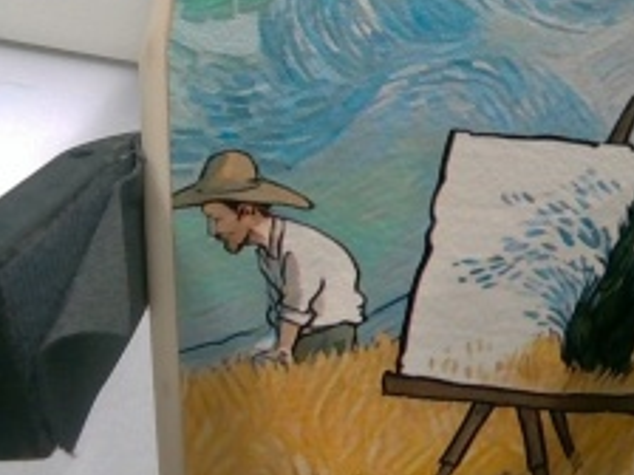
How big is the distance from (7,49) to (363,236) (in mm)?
254

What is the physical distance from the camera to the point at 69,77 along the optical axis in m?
0.27

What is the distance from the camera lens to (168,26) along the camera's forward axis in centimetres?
8.0

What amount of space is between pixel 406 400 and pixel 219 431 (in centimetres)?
2.7

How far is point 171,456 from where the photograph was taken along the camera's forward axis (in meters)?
0.09

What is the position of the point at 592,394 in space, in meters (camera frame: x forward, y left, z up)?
(0.086, -0.040, -0.023)

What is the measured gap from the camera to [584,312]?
8.3cm

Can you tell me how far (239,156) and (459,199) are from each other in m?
0.03

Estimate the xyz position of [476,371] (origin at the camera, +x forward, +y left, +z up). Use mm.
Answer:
(86, -23, -19)

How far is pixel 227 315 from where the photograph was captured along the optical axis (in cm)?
8.7

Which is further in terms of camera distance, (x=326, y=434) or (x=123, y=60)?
(x=123, y=60)

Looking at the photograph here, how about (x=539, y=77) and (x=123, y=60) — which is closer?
(x=539, y=77)

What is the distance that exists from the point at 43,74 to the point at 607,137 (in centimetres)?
25.1

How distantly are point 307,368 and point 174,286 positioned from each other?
2.1 centimetres

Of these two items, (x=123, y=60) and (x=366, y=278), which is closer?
(x=366, y=278)

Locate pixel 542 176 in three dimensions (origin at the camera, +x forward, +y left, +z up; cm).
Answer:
(8.0, -3.1, 0.8)

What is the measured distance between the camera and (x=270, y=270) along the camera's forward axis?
0.280 feet

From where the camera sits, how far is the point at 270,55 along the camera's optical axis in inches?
3.11

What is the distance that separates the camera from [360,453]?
90 mm

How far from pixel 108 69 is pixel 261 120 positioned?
22.4 centimetres

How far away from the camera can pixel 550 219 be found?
0.08 meters
